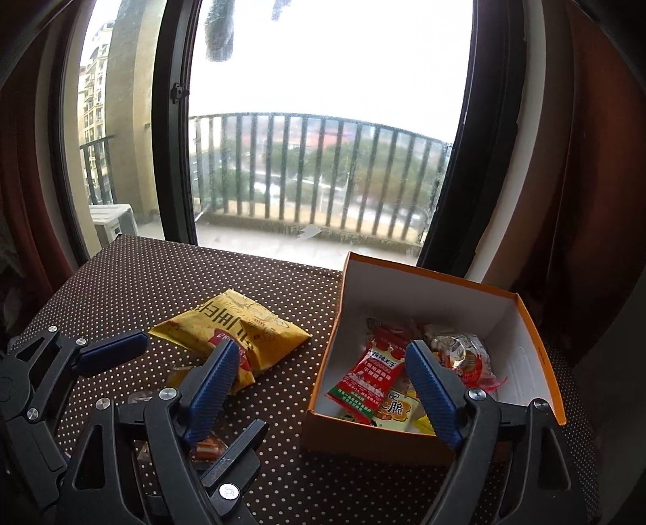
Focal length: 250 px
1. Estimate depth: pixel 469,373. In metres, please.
0.231
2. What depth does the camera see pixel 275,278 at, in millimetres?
444
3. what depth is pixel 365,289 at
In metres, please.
0.342
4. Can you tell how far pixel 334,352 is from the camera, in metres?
0.305
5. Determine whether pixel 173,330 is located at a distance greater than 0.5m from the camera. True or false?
false
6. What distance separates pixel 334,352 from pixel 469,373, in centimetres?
16.6
